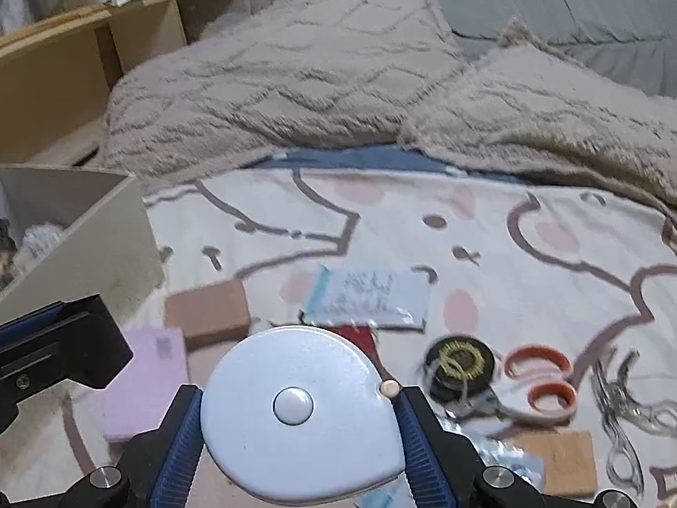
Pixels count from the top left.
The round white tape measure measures 0.05 m across.
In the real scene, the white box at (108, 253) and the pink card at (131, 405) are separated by 0.13 m, point to point.
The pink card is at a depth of 0.27 m.
